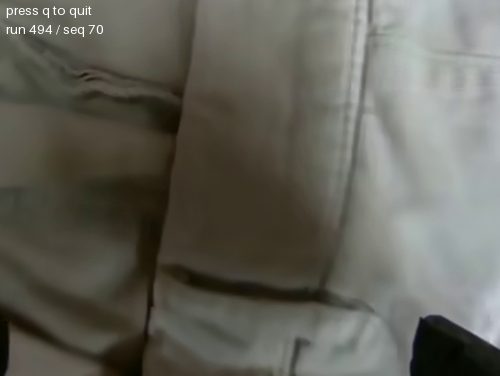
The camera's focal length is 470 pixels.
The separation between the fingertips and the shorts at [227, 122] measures 0.052 meters.
